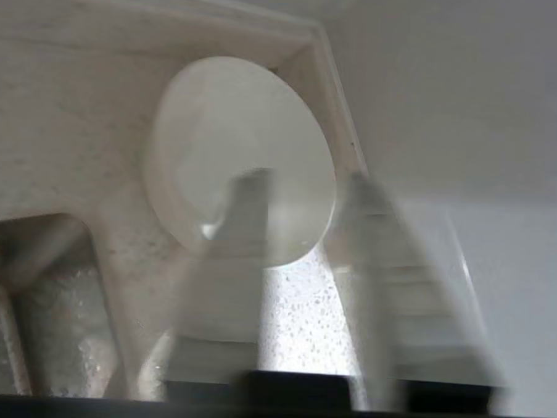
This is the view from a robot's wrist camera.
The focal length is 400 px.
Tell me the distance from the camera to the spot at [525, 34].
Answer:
Looks like 21.1 cm.
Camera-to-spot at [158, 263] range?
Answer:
Roughly 22.1 cm.
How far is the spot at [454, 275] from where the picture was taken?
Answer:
Roughly 26.6 cm from the viewpoint.
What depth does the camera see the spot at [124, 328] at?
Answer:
Roughly 21.0 cm from the viewpoint.
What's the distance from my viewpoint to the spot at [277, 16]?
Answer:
Somewhere near 27.0 cm.
